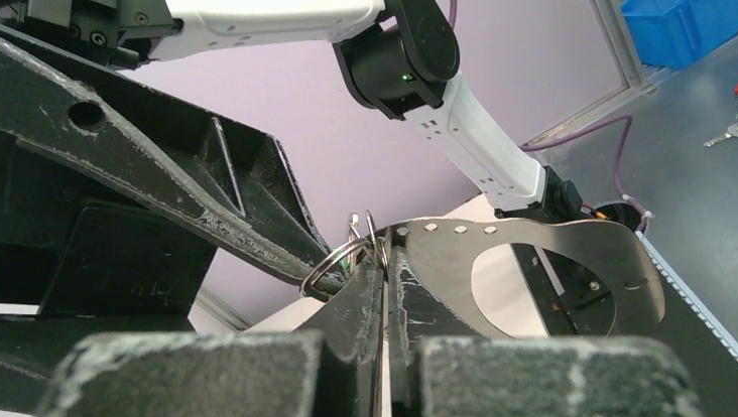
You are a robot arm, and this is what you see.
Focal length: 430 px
### Guess how far the surface at (x=94, y=159) is from the lens. Tell me briefly.
About 11.2 cm.

### how far the surface at (x=328, y=408) from the surface at (x=549, y=89)
Answer in a sentence.
I get 85.3 cm.

### How far does the surface at (x=398, y=180) lie from the point of view of this shot? Tell me briefly.
89.5 cm from the camera.

### Of the surface at (x=549, y=89) and the surface at (x=328, y=408), which lies nearer to the camera? Answer in a sentence.
The nearer one is the surface at (x=328, y=408).

### Could you estimate how far the surface at (x=166, y=150) is from the camera? Tell me briefly.
14.3 cm from the camera.

### What is the distance between the camera and the surface at (x=186, y=90)? Answer in a sentence.
The depth is 79.6 cm.

### Say whether the surface at (x=369, y=141) is located less than 100 cm from the camera that shot this.
yep

